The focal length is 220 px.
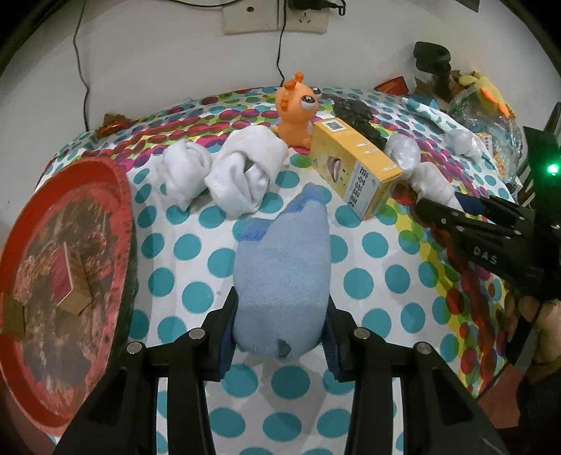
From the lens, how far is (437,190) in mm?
160

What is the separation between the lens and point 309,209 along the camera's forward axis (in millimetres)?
113

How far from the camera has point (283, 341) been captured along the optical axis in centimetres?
8.0

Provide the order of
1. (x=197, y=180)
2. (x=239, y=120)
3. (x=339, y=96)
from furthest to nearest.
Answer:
1. (x=339, y=96)
2. (x=239, y=120)
3. (x=197, y=180)

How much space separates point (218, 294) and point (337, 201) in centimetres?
12.9

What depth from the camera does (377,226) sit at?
178 millimetres

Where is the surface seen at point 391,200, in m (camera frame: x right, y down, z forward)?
(0.112, -0.038, 0.194)

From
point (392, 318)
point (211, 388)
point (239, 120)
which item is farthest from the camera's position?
point (239, 120)

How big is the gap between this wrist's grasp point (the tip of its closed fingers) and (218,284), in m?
0.048

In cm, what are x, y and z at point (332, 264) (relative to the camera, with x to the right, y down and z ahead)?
(4.0, 2.0, 16.0)

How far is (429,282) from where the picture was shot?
150mm

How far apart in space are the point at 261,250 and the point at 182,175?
0.100 meters

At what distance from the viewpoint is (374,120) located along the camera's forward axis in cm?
27.6

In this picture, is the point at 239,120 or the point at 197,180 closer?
the point at 197,180

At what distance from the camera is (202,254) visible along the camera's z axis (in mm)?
162

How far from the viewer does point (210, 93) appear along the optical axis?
0.997ft

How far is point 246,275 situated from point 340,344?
5.1 cm

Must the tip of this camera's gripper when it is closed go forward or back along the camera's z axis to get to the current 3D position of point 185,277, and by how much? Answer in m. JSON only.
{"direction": "forward", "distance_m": 0.021}

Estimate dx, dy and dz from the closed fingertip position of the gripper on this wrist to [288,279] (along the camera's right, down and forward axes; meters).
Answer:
(0.004, -0.017, -0.040)

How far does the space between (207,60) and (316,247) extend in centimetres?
35.3

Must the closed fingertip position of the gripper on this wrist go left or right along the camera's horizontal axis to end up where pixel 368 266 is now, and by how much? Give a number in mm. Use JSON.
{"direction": "right", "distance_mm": 70}

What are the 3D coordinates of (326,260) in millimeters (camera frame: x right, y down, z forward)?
(23, 11, 103)

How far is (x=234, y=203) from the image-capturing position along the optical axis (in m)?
0.162

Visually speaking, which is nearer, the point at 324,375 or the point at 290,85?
the point at 324,375

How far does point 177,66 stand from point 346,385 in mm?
450

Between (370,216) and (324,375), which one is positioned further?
(370,216)
